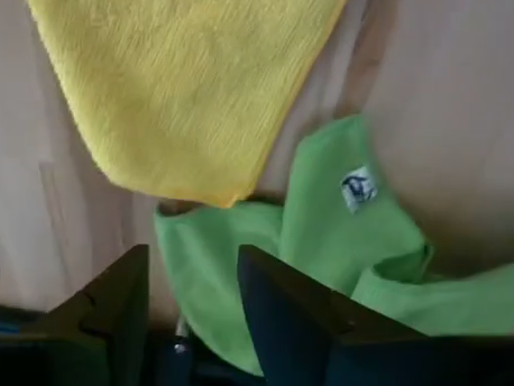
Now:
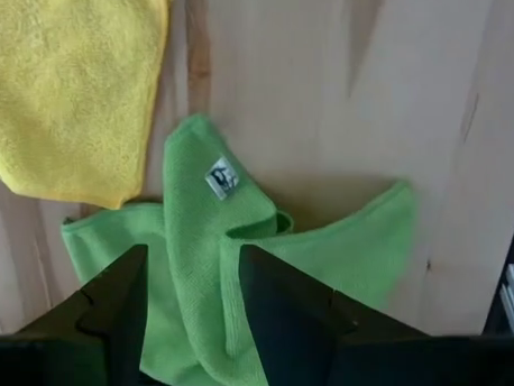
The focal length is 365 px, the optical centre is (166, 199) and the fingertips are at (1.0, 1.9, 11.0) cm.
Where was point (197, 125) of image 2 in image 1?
[351, 128]
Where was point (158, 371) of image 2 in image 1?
[233, 358]
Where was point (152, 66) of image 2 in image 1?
[309, 48]
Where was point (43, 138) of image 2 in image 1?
[150, 120]
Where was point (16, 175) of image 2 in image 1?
[117, 166]
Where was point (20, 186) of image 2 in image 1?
[121, 178]
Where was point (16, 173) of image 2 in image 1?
[117, 163]
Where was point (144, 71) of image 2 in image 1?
[297, 53]
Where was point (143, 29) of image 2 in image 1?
[312, 0]
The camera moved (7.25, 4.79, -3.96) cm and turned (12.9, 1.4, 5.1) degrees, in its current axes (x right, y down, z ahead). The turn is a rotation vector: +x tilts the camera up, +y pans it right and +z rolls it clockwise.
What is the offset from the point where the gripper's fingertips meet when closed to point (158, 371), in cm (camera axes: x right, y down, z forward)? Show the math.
In image 1: (233, 358)
Lens distortion: small
Without the rotation = (233, 358) rotated by (-12.9, -1.4, -5.1) degrees = (252, 460)
Disparity in x = 252 - 158 = 94 px
Pixels from centre = 252 - 166 = 86 px
Depth = (focal length * move right - pixels from centre * move ahead) / disparity = (365 * 7.25 - 86 * (-3.96)) / 94 = (2646.25 - (-340.56)) / 94 = 2986.81 / 94 = 31.8 cm
Right of the camera = (x - centre x) * depth / focal length = (158 - 166) * 31.8 / 365 = -0.7 cm
Down from the camera = (y - centre y) * depth / focal length = (371 - 199) * 31.8 / 365 = 15.0 cm
From the fingertips = (right, down, depth) - fingertips = (-0.7, 15.0, 31.8) - (1.0, 1.9, 11.0) = (-1.7, 13.1, 20.8) cm
Would closing now pinch that exact spot? no
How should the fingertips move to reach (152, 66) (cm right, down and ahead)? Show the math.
In image 1: (309, 48)
Lens distortion: small
Without the rotation = (309, 48) rotated by (-12.9, -1.4, -5.1) degrees = (280, 128)
Disparity in x = 280 - 152 = 128 px
Pixels from centre = 280 - 166 = 114 px
Depth = (focal length * move right - pixels from centre * move ahead) / disparity = (365 * 7.25 - 114 * (-3.96)) / 128 = (2646.25 - (-451.44)) / 128 = 3097.69 / 128 = 24.2 cm
Right of the camera = (x - centre x) * depth / focal length = (152 - 166) * 24.2 / 365 = -0.9 cm
Down from the camera = (y - centre y) * depth / focal length = (66 - 199) * 24.2 / 365 = -8.8 cm
From the fingertips = (right, down, depth) - fingertips = (-0.9, -8.8, 24.2) - (1.0, 1.9, 11.0) = (-1.9, -10.7, 13.2) cm
Would closing now pinch that exact spot? no
